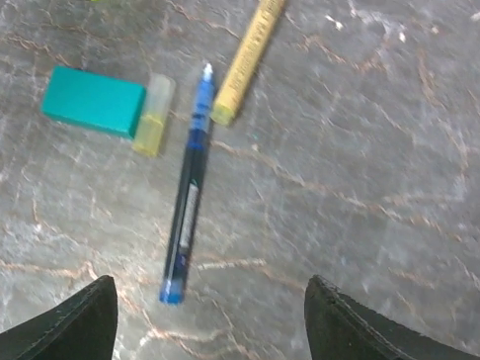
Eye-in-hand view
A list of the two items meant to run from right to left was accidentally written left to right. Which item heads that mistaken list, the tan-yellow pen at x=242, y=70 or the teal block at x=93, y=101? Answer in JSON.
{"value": "the teal block"}

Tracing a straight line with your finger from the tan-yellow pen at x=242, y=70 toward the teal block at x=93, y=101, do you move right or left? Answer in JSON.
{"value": "left"}

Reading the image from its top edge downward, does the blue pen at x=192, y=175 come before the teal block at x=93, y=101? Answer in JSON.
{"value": "no"}

